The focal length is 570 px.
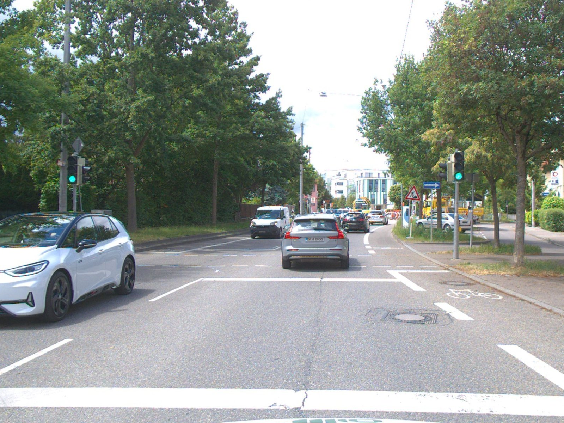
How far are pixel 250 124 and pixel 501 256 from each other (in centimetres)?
2094

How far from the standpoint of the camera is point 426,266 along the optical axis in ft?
51.9

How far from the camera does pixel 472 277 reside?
13268 millimetres

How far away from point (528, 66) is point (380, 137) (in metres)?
17.4

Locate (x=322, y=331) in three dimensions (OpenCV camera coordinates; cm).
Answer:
(52, 150, 745)

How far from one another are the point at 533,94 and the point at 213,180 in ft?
116

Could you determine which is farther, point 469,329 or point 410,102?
point 410,102

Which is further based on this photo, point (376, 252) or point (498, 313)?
point (376, 252)

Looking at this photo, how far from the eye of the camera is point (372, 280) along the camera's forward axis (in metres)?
12.8

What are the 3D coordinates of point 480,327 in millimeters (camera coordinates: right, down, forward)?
(2687, 1498, 7594)

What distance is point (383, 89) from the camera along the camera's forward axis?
3021cm

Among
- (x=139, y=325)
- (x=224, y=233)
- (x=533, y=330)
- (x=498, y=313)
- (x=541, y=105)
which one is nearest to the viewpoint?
(x=533, y=330)

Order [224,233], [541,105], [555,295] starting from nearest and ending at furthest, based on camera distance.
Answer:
[555,295], [541,105], [224,233]

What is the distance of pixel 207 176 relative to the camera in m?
46.2

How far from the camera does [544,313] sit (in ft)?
28.3

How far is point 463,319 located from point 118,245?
6.18 metres

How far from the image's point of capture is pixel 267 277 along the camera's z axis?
540 inches

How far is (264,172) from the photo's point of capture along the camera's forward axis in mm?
49969

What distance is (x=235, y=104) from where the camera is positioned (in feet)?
123

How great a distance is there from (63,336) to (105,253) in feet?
8.83

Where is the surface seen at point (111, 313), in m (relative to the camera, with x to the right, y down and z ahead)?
(-2.63, 1.51, 8.96)

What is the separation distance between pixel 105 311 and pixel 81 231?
10.4 ft

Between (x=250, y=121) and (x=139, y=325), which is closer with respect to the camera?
(x=139, y=325)
